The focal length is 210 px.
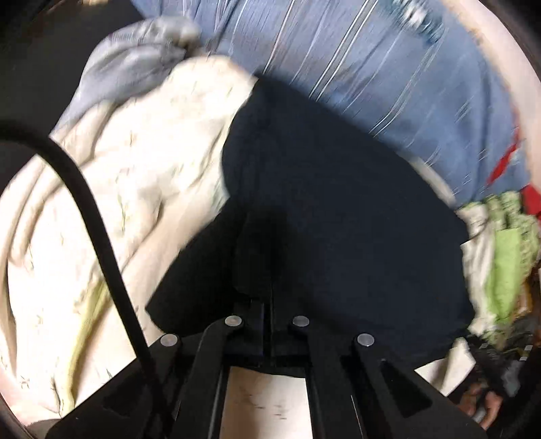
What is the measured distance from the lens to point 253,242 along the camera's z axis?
0.482 feet

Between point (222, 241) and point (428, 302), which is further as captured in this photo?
point (428, 302)

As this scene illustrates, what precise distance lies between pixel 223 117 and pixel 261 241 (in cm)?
14.8

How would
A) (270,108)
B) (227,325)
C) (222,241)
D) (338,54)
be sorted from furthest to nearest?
1. (338,54)
2. (270,108)
3. (222,241)
4. (227,325)

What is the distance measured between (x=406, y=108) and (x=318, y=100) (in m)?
0.182

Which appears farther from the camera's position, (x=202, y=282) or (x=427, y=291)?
(x=427, y=291)

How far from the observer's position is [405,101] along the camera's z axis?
0.287m

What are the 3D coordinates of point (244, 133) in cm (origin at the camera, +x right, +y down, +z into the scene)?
(-2.2, -9.0, 18.8)

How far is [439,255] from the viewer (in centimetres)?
20.6

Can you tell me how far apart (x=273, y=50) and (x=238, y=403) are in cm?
44.8

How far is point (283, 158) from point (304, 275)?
0.106 metres

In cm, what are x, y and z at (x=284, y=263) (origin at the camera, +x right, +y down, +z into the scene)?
(1.2, 2.6, 14.9)

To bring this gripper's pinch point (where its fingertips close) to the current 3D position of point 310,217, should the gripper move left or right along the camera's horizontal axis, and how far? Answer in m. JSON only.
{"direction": "right", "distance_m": 0.036}

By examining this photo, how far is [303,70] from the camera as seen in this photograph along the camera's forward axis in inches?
11.05

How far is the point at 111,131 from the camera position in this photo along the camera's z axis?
0.143 m

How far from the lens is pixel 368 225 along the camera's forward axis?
18.9 centimetres

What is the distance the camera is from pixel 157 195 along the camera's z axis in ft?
0.467

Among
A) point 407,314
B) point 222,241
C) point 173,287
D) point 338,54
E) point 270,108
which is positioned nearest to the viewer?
point 173,287

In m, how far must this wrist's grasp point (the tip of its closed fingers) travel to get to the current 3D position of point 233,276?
0.022

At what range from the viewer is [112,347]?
3.68 inches

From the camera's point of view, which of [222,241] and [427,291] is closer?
[222,241]

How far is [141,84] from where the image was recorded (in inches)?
6.71

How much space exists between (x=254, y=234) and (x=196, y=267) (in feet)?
0.154

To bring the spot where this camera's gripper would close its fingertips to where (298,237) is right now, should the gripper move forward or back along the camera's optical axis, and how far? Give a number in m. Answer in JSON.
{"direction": "forward", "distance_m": 0.030}

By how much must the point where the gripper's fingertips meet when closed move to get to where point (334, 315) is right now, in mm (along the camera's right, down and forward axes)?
(52, 34, 16)

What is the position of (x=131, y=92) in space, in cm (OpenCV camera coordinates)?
(-15.1, -15.0, 16.0)

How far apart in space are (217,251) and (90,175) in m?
0.124
